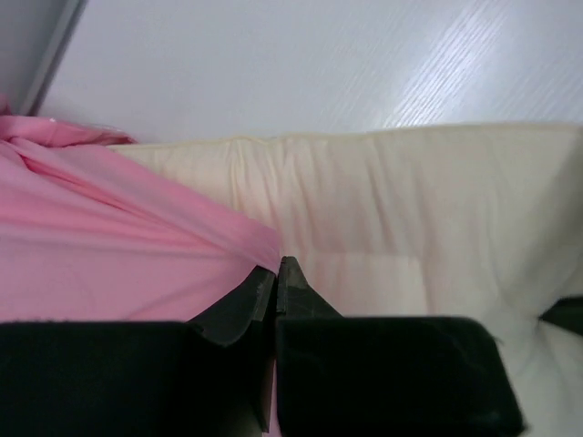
[request] How far from the camera would you say the pillow @ (410, 209) is?
A: 20 inches
B: 10 inches
[reply] B: 10 inches
[request] What is the Euclidean distance between pixel (184, 314) and the pillow @ (410, 209)?
A: 7 inches
B: 13 inches
[reply] A: 7 inches
[request] Give me the direct distance from pixel (444, 228) to pixel (342, 127).
A: 4 inches
B: 15 inches
C: 6 inches
D: 10 inches
[reply] A: 4 inches
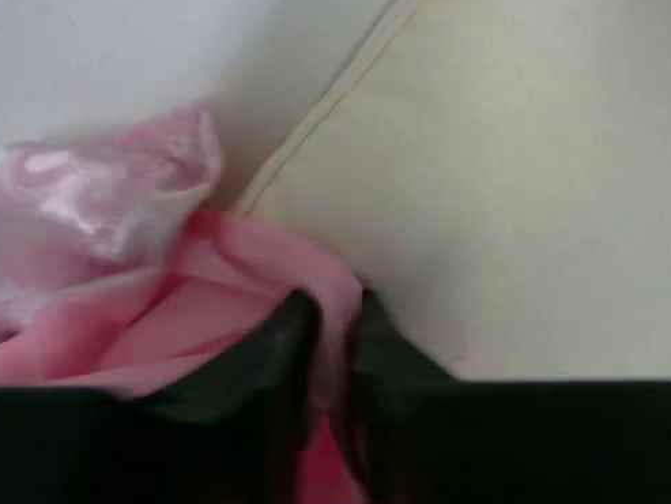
[request] How far from the camera would you say the pillowcase @ (93, 225) is?
A: 27 inches
B: 10 inches
C: 16 inches
D: 6 inches
[reply] D: 6 inches
[request] What is the Euclidean distance between the pillowcase @ (93, 225) and pixel (298, 394)?
A: 5 inches
B: 3 inches
C: 2 inches
D: 7 inches
[reply] B: 3 inches
[request] Give me the direct distance from pixel (207, 292) to pixel (274, 18).
A: 1 inch
B: 2 inches
C: 4 inches
[reply] C: 4 inches
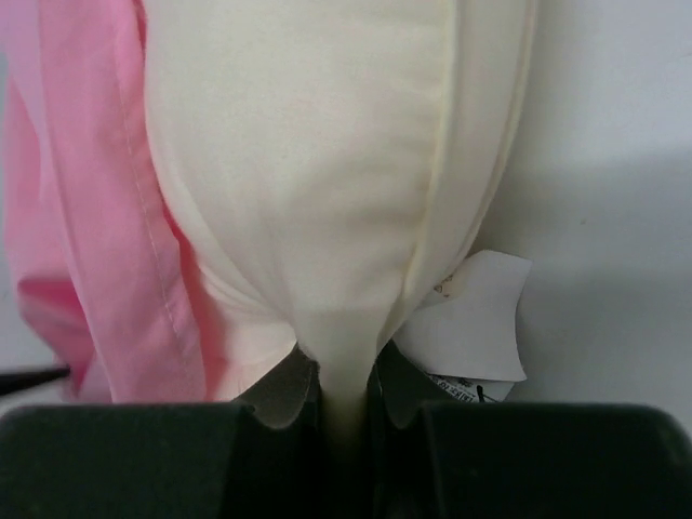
[request] How far from the camera would you say the white tag @ (470, 314) is?
A: 11 inches
B: 6 inches
[reply] B: 6 inches
[request] What is the Euclidean distance between the white tag @ (470, 314) and pixel (369, 327)?
[reply] 3 inches
[request] Give me the direct distance from pixel (611, 105) to pixel (328, 279).
[reply] 4 inches
